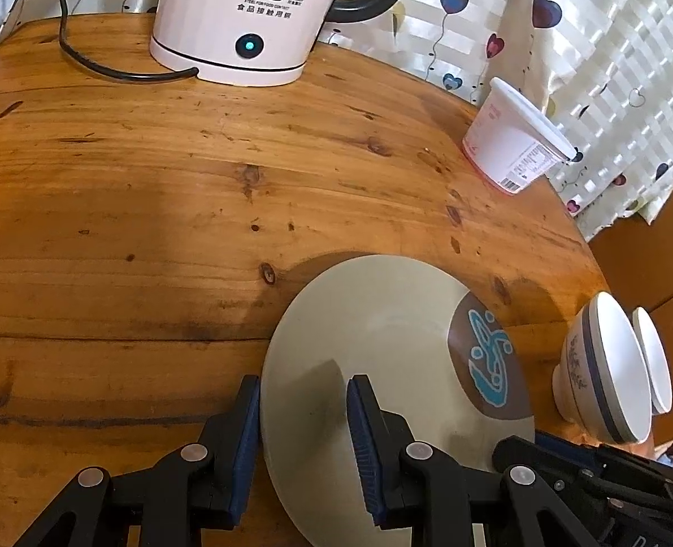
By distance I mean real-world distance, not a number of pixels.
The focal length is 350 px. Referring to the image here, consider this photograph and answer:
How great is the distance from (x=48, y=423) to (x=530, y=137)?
0.39 metres

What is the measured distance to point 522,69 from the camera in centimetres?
44.4

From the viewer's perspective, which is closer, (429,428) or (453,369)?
(429,428)

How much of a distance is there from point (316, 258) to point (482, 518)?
5.39 inches

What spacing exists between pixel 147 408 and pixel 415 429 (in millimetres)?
110

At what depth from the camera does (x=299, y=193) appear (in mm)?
194

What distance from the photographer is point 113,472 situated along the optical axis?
0.282ft

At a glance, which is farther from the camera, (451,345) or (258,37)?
(258,37)

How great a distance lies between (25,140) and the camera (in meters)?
0.13

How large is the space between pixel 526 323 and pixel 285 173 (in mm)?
201

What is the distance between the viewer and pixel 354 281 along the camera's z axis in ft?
0.51

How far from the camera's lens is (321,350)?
131mm

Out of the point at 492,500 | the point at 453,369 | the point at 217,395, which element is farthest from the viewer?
the point at 453,369

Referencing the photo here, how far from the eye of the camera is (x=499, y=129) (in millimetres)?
297

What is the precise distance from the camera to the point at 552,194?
1.488 ft

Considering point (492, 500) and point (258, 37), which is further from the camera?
point (258, 37)

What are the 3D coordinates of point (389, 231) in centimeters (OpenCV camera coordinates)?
(3.2, -2.6, 21.1)

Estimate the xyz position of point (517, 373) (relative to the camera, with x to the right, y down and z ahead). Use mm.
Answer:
(104, 54, 171)

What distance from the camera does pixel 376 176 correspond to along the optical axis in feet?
0.78

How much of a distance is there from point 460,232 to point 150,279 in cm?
21.1

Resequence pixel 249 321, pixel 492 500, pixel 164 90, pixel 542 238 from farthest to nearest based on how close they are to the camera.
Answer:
pixel 542 238 > pixel 164 90 > pixel 249 321 > pixel 492 500

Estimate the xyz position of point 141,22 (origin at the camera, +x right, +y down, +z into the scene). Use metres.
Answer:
(-0.193, -0.270, 0.251)

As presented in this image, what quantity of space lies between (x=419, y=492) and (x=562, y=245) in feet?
1.31
